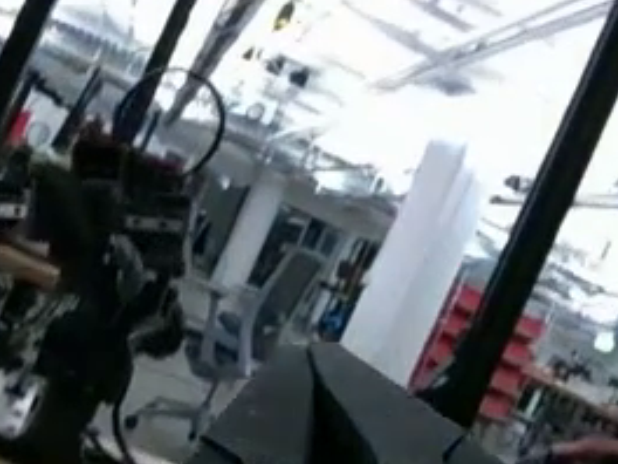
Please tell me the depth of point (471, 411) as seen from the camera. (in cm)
78.4 centimeters

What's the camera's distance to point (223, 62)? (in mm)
4243 millimeters

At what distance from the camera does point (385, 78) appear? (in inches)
168.5 inches

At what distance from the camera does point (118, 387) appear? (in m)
0.719 meters

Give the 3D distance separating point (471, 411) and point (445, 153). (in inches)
129.6 inches

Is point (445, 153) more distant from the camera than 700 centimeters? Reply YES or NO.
NO

